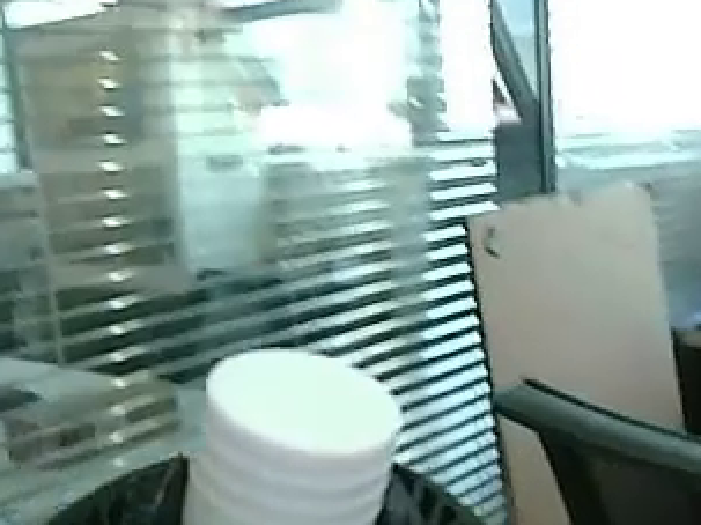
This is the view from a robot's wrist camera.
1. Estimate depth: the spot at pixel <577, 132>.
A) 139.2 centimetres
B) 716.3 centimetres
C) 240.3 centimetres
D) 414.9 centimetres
A)
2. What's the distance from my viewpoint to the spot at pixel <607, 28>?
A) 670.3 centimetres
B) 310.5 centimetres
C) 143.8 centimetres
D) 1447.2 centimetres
C)
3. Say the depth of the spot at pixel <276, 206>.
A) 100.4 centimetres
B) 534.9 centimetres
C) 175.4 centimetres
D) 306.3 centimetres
A)
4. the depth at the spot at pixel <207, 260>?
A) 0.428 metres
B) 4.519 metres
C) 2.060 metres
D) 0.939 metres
D)
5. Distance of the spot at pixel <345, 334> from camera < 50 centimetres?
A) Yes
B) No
B)
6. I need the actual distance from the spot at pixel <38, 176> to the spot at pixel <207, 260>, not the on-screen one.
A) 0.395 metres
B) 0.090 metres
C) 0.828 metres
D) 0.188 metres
D)
